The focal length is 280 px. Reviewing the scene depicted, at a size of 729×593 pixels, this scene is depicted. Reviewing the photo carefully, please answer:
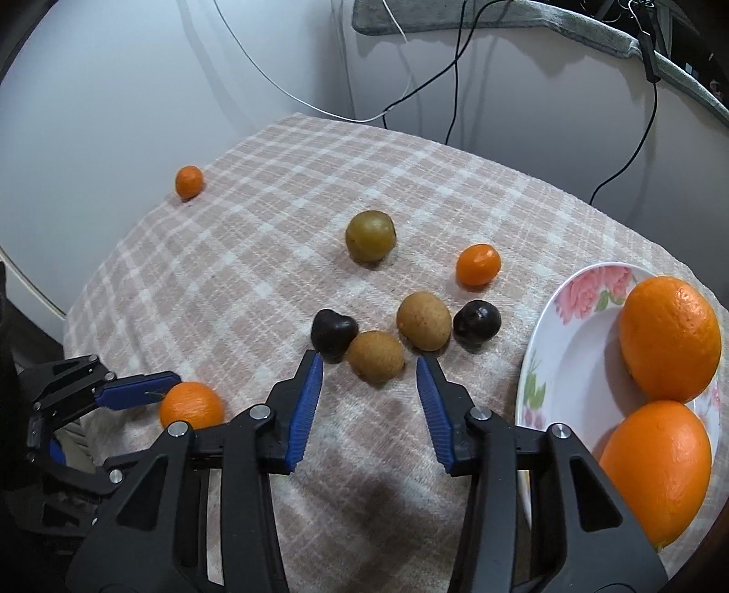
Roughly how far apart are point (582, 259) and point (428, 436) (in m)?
0.17

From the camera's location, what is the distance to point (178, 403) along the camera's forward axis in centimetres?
10.5

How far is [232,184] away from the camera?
0.27 metres

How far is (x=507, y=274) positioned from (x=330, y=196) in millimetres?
153

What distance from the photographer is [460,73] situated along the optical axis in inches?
12.13

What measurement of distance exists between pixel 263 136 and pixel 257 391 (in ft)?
1.14

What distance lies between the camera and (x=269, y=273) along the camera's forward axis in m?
0.19

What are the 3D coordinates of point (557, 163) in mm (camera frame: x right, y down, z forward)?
(280, -183, 312)

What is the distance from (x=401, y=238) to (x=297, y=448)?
0.501 ft

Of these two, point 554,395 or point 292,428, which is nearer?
point 292,428

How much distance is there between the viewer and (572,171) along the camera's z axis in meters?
0.30

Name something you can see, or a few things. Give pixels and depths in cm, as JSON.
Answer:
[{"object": "dark fruit", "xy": [332, 332], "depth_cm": 13.8}, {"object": "flowered plate", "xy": [574, 319], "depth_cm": 11.7}, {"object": "brown fruit", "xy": [376, 356], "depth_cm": 12.7}, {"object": "green-brown fruit", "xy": [370, 236], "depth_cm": 16.5}, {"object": "small orange", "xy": [478, 264], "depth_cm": 15.1}]

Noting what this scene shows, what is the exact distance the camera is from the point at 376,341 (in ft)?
0.42

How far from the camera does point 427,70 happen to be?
0.33 meters

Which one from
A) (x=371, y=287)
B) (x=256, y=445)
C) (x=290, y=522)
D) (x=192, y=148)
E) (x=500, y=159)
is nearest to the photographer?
(x=256, y=445)

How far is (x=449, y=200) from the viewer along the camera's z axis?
8.32 inches

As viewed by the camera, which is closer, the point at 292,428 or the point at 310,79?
the point at 292,428

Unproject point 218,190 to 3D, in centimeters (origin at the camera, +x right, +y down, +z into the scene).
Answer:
(-16.6, -10.9, 26.9)
